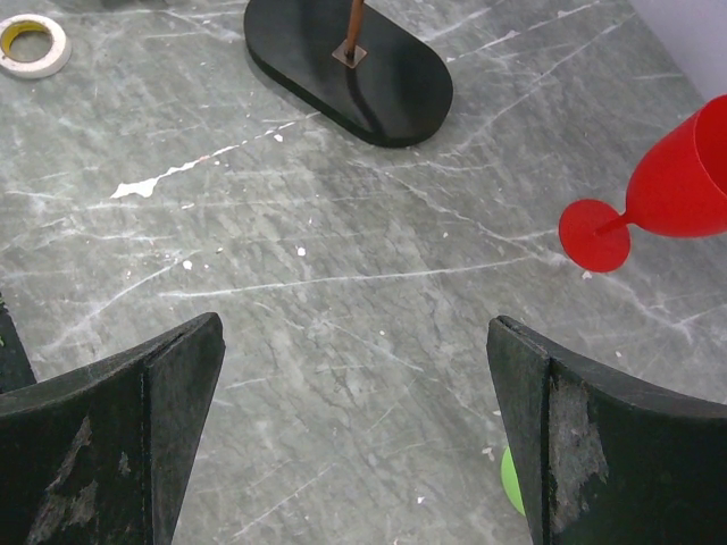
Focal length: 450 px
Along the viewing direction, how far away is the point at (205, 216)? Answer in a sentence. From the viewpoint of this photo, the point at (205, 216) is 38.3 cm away.
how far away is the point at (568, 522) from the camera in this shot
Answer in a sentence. The point at (568, 522) lies at roughly 9.2 cm from the camera.
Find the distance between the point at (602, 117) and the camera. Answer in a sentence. Seen from the camera, the point at (602, 117) lies at a depth of 47.2 cm.
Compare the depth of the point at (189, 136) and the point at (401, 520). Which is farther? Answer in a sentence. Of the point at (189, 136) and the point at (401, 520), the one sitting further away is the point at (189, 136).
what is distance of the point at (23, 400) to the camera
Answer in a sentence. In this image, the depth of the point at (23, 400) is roughly 7.4 cm.
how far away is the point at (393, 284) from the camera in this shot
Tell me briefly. The point at (393, 284) is at a depth of 39.1 cm.
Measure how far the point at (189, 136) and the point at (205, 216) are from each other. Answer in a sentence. The point at (189, 136) and the point at (205, 216) sit about 7.9 cm from each other.
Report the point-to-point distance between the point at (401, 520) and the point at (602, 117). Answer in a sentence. The segment joining the point at (401, 520) and the point at (602, 117) has a length of 43.9 cm.
